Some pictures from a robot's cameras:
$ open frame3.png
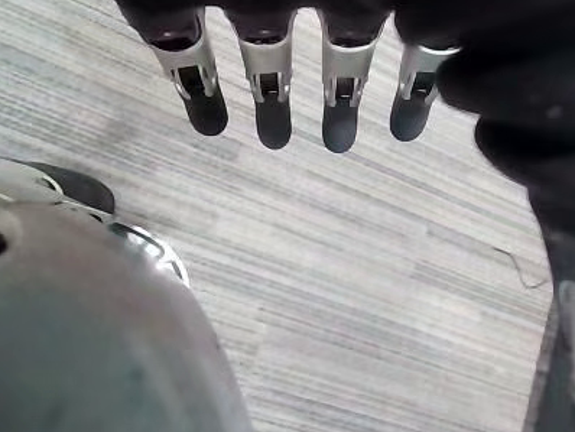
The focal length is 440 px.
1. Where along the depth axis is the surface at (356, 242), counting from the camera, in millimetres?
673 mm
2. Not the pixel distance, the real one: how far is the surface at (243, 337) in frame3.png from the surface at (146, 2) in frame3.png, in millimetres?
576 mm
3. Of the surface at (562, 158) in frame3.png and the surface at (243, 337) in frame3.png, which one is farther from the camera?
The surface at (243, 337) in frame3.png
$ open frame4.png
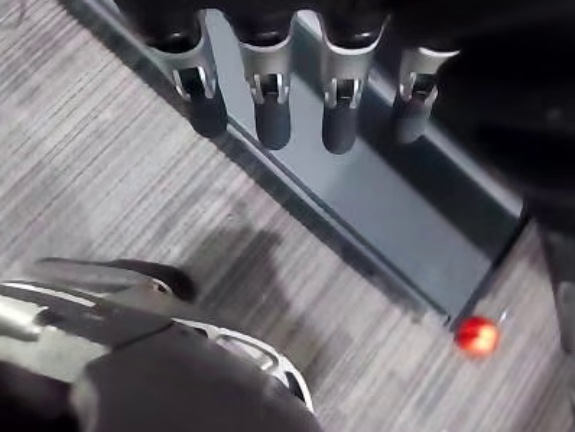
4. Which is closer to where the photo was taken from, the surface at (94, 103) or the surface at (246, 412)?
The surface at (246, 412)
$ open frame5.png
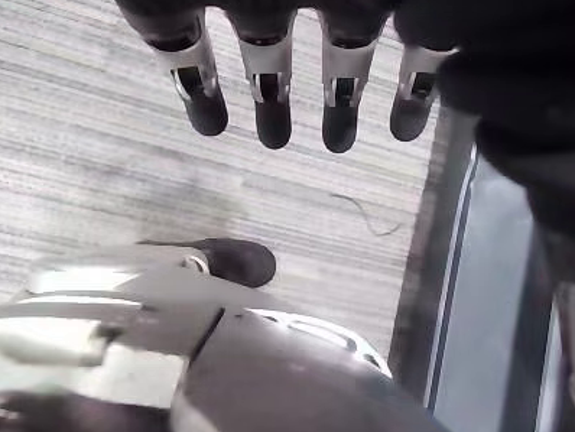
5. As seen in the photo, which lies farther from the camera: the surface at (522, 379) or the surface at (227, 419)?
The surface at (522, 379)
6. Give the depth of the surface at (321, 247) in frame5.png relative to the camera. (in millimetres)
613 mm
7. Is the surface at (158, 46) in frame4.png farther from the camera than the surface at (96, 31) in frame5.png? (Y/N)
N
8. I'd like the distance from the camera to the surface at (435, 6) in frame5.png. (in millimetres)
61 mm
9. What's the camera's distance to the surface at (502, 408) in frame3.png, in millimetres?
667 mm
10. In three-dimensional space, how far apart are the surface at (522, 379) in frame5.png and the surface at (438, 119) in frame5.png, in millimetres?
380 mm
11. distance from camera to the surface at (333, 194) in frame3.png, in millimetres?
676 mm
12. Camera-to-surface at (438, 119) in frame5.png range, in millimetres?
657 mm
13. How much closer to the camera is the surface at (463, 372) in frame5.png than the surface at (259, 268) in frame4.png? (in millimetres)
130 mm
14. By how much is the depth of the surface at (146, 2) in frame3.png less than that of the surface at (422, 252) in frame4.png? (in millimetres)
427 mm
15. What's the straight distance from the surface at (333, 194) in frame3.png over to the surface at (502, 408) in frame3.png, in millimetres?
439 mm
